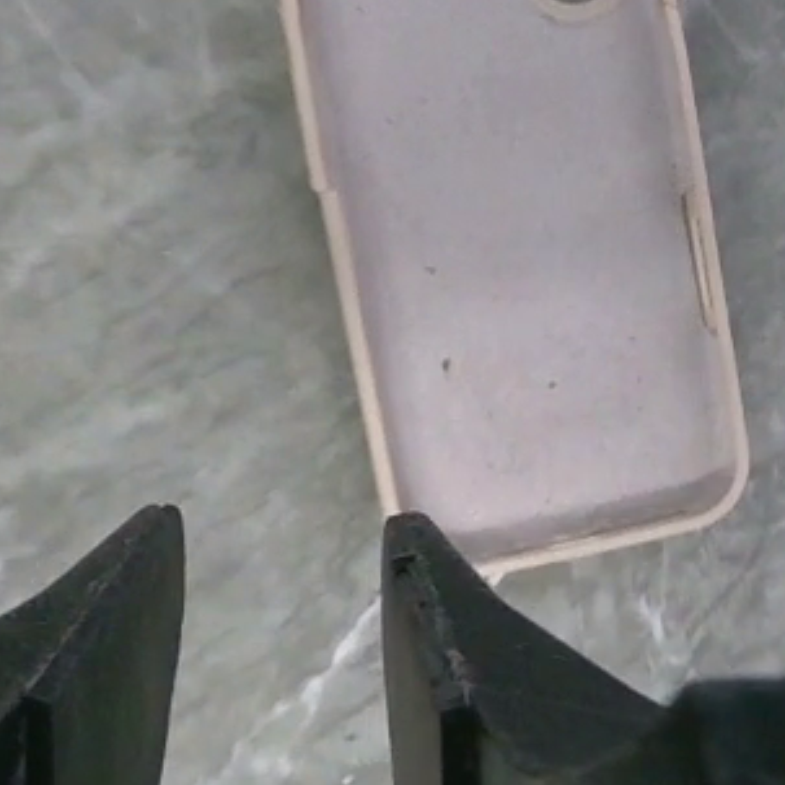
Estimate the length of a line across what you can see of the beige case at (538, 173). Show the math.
Physical size ≈ 8.0 cm
Opposite edges: (325, 211), (697, 145)
Apparent size = sqrt((697 - 325)^2 + (211 - 145)^2) = 378 px
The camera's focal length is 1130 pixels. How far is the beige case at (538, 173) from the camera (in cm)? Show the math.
Distance from the camera = focal length * physical size / apparent size = 1130 * 8.0 / 378 = 23.9 cm
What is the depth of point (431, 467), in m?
0.237
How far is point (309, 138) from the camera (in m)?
0.228
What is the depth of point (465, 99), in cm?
23.2
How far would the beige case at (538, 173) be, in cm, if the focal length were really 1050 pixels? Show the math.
Distance from the camera = focal length * physical size / apparent size = 1050 * 8.0 / 378 = 22.2 cm
